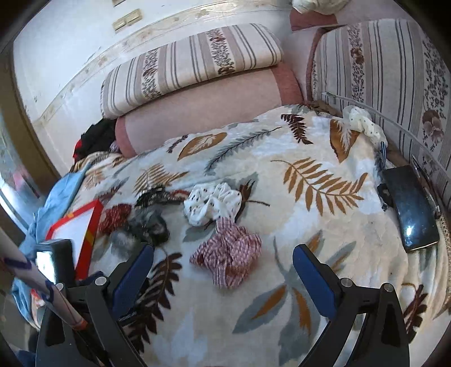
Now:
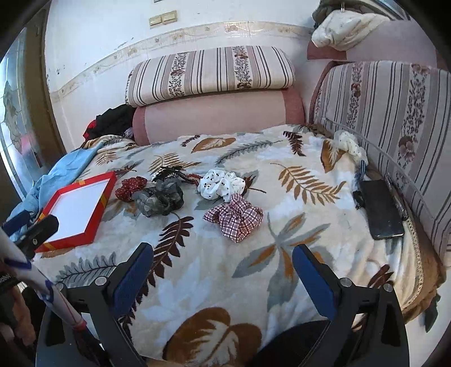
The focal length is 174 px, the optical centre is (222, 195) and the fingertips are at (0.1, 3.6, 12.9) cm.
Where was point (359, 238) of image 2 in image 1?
[391, 256]
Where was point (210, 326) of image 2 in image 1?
out of view
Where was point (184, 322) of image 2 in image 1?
out of view
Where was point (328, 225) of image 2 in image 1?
[354, 246]
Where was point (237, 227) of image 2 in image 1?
[224, 274]
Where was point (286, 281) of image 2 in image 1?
[301, 333]
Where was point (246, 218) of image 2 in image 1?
[235, 257]
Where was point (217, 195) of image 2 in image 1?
[208, 218]
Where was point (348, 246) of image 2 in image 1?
[379, 271]
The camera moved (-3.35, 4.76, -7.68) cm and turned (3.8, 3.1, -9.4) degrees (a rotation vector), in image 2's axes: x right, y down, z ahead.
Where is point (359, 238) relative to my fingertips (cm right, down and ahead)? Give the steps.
Same point in image 1: (391, 256)
Lens distortion: too large to triangulate
Estimated depth ~ 20.7 cm
Right of the camera ~ 22.0 cm
Down from the camera ~ 7.0 cm
Offset = (right, down, depth) - fingertips = (22.0, 7.0, 20.7) - (0.1, 3.6, 12.9) = (21.9, 3.4, 7.8) cm
Is that point where the fingertips would close? no
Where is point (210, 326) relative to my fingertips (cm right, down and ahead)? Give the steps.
Same point in image 1: out of view, so can't triangulate
Estimated depth ~ 16.0 cm
Right of the camera ~ -1.4 cm
Down from the camera ~ 15.3 cm
Offset = (right, down, depth) - fingertips = (-1.4, 15.3, 16.0) - (0.1, 3.6, 12.9) = (-1.5, 11.7, 3.1) cm
Is that point where the fingertips would close? no
